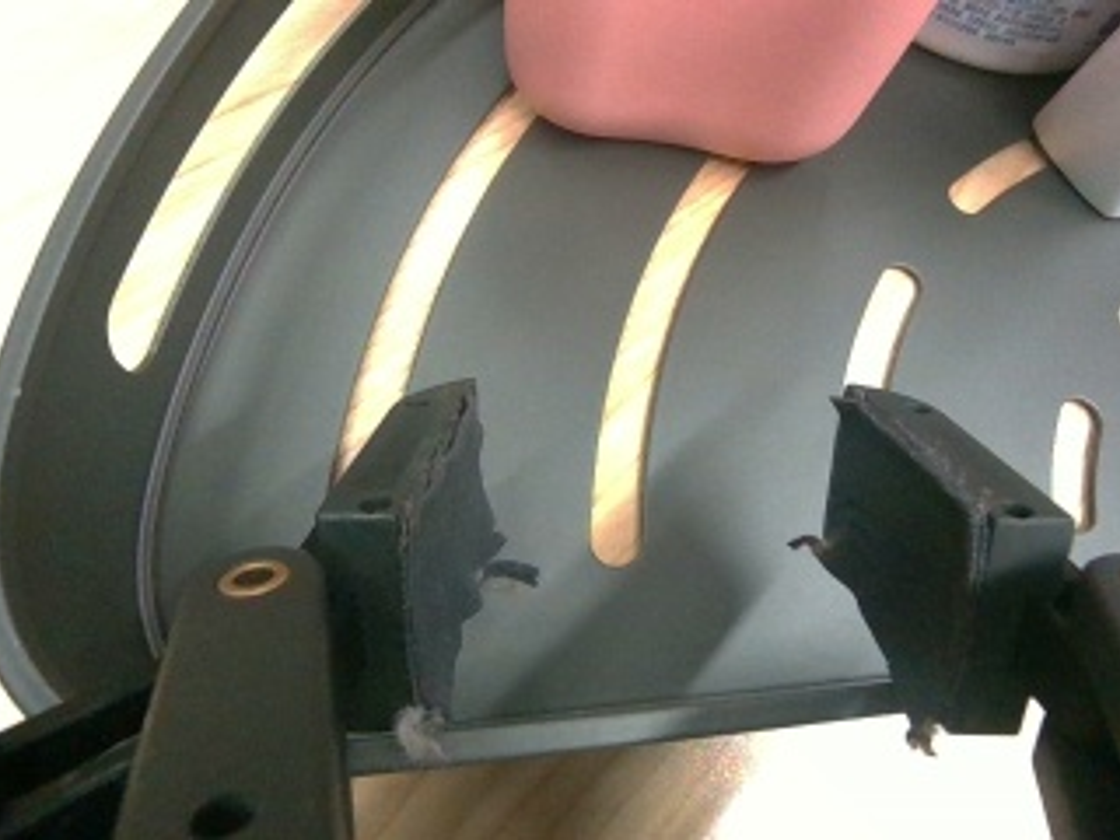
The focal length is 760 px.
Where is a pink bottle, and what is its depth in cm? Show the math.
Position in the image: (729, 78)
Edges: (516, 80), (883, 80)
Apparent span = 883 - 516 = 367 px
Actual span: about 6.3 cm
Depth = focal length * actual span / apparent span = 760 * 6.3 / 367 = 13.0 cm
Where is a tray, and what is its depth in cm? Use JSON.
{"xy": [152, 467], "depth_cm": 11.1}
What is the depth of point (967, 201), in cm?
15.4
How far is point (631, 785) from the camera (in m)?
0.109
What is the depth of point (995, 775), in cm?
11.5
